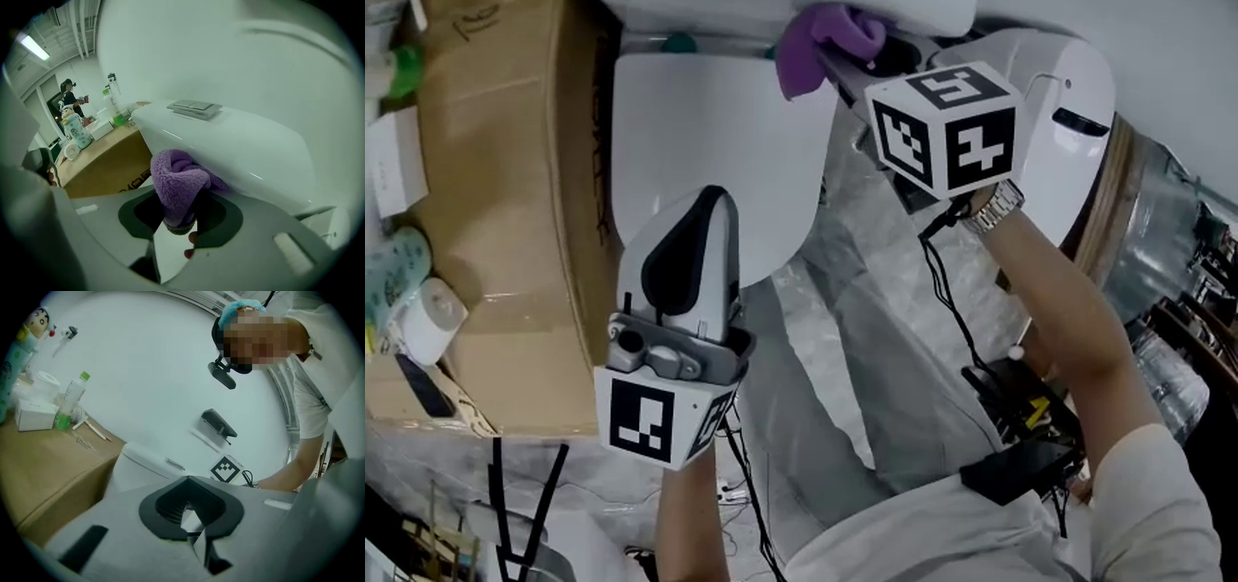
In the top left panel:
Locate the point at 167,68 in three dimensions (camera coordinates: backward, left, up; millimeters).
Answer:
(-326, 65, 338)

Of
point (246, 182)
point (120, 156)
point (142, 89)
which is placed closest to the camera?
point (246, 182)

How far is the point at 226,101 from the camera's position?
25.5 cm

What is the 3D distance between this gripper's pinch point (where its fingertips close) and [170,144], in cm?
5.4

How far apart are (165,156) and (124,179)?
1.135 ft

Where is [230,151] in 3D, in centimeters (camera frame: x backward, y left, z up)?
(-8.3, -5.1, -1.0)

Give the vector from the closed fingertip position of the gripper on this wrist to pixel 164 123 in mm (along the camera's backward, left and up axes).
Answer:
(-26, 19, 82)

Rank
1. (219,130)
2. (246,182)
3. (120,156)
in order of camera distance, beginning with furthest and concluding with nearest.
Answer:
(120,156)
(219,130)
(246,182)

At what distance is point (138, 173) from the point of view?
0.353 metres

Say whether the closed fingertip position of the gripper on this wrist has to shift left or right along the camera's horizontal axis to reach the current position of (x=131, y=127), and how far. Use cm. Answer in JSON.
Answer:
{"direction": "left", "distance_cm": 19.9}

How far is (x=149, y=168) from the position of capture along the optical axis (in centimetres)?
39.4

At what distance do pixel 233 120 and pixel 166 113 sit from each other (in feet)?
0.368

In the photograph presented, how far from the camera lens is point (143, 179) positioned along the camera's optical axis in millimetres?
387

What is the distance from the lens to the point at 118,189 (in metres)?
0.297

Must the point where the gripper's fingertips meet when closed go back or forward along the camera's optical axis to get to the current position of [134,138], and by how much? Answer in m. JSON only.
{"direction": "forward", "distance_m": 0.180}

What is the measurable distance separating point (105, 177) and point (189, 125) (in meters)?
0.350

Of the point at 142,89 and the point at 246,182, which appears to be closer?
the point at 246,182

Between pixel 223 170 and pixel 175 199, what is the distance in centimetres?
5.8

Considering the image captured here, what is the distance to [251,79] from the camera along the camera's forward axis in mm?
164

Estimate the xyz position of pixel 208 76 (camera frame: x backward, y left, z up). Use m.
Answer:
(-0.243, -0.091, 0.220)

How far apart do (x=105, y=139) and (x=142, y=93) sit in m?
0.494

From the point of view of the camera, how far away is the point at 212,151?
78mm

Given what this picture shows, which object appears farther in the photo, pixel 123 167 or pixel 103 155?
pixel 123 167

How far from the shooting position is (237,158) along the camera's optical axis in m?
0.066

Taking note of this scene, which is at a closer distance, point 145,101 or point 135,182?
point 135,182

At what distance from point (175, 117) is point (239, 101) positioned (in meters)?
0.226

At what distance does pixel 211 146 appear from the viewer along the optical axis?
88mm
